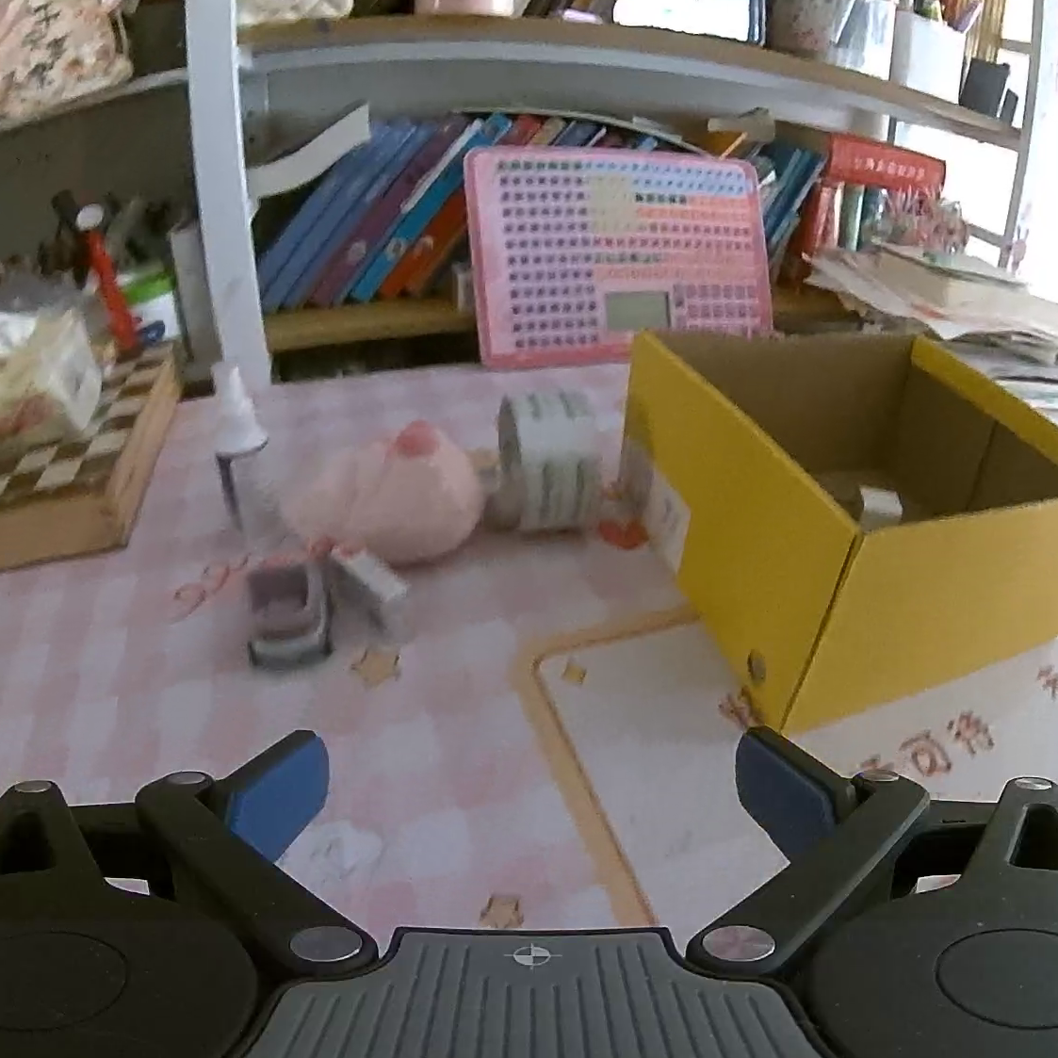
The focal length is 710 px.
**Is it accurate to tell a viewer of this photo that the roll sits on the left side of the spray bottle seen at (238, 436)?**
no

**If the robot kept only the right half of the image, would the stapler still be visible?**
no

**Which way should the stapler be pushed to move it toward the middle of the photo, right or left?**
right

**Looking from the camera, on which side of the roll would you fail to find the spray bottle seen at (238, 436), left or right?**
right

